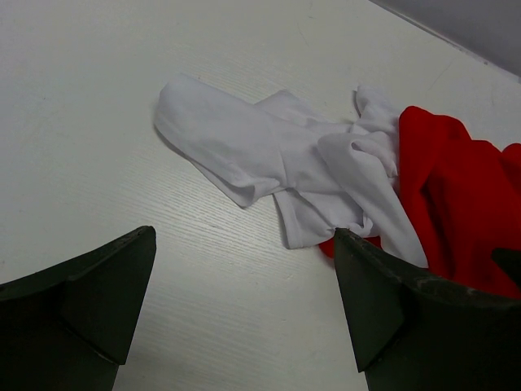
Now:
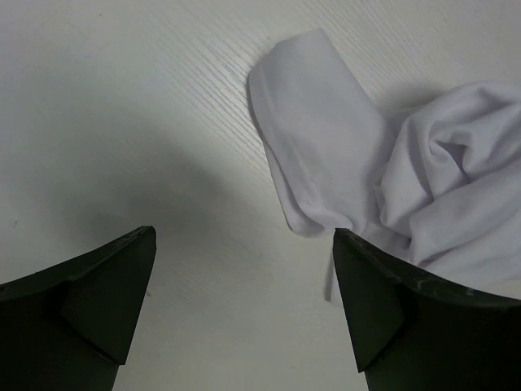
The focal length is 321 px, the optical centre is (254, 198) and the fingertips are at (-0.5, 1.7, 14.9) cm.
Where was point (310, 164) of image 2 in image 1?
[223, 153]
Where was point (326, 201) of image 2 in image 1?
[248, 172]
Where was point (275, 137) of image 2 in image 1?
[191, 148]
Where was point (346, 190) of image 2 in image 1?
[260, 159]
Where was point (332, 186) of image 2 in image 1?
[248, 160]
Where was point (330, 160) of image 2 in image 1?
[238, 144]
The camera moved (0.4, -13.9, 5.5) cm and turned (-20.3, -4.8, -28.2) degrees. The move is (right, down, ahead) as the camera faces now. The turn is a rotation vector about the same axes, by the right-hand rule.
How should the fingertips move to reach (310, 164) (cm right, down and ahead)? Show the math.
In image 1: (223, 153)
Lens distortion: small
With the camera's turn undone = (223, 153) rotated by (20.3, 4.8, 28.2) degrees = (305, 26)
Disparity in y = 26 - 164 = -138 px
Pixels from centre = 26 - 198 = -172 px
Depth = (focal length * move down - pixels from centre * move ahead) / disparity = (321 * (-13.9) - (-172) * 5.5) / (-138) = (-4461.9 - (-946)) / (-138) = -3515.9 / (-138) = 25.5 cm
Right of the camera = (x - centre x) * depth / focal length = (310 - 254) * 25.5 / 321 = 4.4 cm
Down from the camera = (y - centre y) * depth / focal length = (164 - 198) * 25.5 / 321 = -2.7 cm
Offset = (right, down, depth) - fingertips = (4.4, -2.7, 25.5) - (-0.5, 1.7, 14.9) = (4.9, -4.4, 10.6) cm
Would the fingertips close on that exact spot? no
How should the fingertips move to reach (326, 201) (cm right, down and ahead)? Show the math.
In image 1: (248, 172)
Lens distortion: small
With the camera's turn undone = (248, 172) rotated by (20.3, 4.8, 28.2) degrees = (319, 61)
Disparity in y = 61 - 201 = -140 px
Pixels from centre = 61 - 198 = -137 px
Depth = (focal length * move down - pixels from centre * move ahead) / disparity = (321 * (-13.9) - (-137) * 5.5) / (-140) = (-4461.9 - (-753.5)) / (-140) = -3708.4 / (-140) = 26.5 cm
Right of the camera = (x - centre x) * depth / focal length = (326 - 254) * 26.5 / 321 = 5.9 cm
Down from the camera = (y - centre y) * depth / focal length = (201 - 198) * 26.5 / 321 = 0.2 cm
Offset = (right, down, depth) - fingertips = (5.9, 0.2, 26.5) - (-0.5, 1.7, 14.9) = (6.4, -1.5, 11.6) cm
Would the fingertips close on that exact spot? no
